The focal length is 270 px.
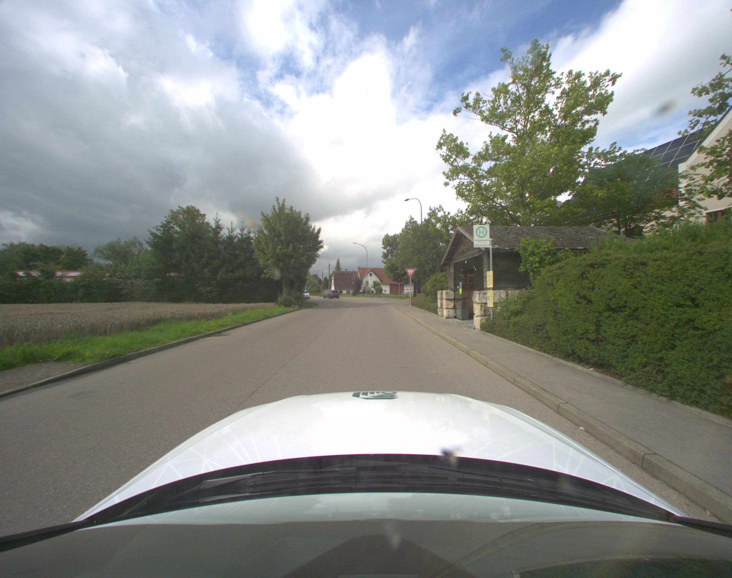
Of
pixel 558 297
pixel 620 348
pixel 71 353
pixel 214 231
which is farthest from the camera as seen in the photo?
pixel 214 231

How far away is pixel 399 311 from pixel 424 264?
17.4ft

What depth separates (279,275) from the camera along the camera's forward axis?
76.8ft

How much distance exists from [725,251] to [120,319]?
12722 mm

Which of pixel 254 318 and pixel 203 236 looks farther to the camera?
pixel 203 236

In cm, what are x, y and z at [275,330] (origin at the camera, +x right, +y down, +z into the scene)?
(-384, 171, 1095)

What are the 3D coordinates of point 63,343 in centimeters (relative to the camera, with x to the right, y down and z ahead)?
(-727, 130, 647)

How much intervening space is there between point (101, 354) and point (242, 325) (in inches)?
246

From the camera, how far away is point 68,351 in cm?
593

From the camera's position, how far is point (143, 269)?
25293mm

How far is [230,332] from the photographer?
10.7 m

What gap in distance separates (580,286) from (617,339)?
919 mm

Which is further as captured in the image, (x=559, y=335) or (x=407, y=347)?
(x=407, y=347)

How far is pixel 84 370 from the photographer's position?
5492 mm

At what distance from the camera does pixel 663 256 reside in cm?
331

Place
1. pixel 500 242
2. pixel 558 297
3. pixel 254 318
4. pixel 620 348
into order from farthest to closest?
pixel 254 318, pixel 500 242, pixel 558 297, pixel 620 348

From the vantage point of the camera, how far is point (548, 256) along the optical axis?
26.2 ft

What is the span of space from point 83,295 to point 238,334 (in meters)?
26.1

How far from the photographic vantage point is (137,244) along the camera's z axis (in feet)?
201

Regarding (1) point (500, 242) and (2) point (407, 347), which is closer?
(2) point (407, 347)

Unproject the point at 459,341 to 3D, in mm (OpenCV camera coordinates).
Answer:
(2272, 1388, 7045)

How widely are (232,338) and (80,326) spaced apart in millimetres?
3692

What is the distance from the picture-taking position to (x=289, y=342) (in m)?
8.17
